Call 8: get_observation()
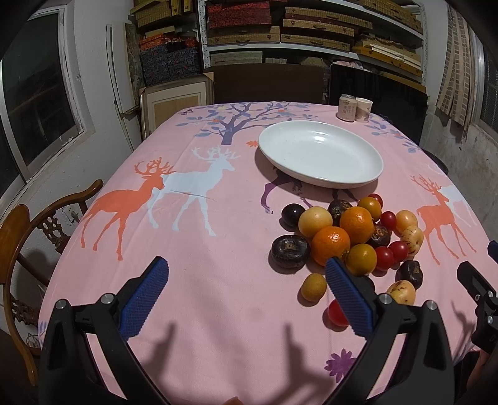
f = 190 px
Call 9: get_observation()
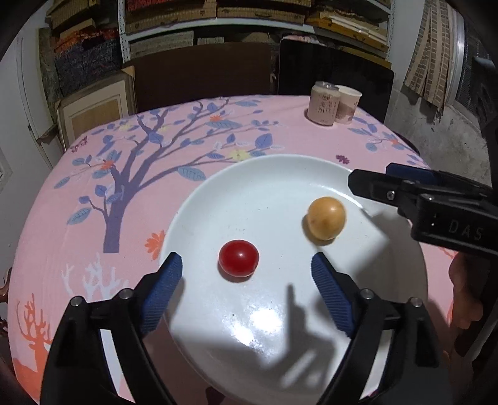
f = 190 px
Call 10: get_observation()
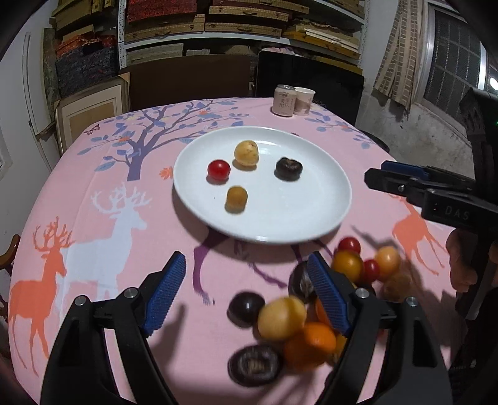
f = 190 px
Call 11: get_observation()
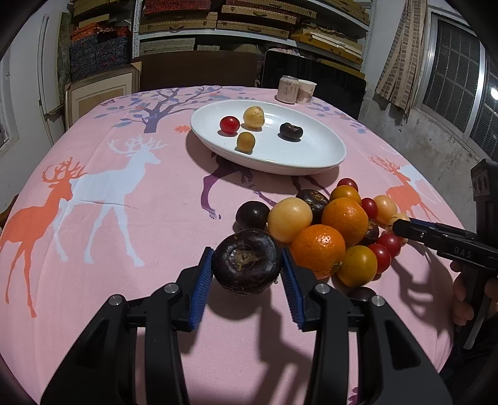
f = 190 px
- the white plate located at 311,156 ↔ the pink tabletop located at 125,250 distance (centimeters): 28.1
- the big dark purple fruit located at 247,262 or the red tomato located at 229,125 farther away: red tomato
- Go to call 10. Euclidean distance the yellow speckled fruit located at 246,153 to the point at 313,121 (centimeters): 36.1
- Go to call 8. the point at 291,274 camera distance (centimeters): 19.8
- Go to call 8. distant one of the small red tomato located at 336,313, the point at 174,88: point at 174,88
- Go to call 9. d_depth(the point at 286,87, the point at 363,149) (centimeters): 66.0
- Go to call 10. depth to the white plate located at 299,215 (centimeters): 24.2
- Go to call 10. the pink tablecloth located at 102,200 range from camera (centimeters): 23.1
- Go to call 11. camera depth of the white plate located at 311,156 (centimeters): 28.6
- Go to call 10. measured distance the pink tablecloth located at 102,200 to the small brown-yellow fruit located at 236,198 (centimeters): 20.6
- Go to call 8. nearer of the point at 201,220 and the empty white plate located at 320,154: point at 201,220
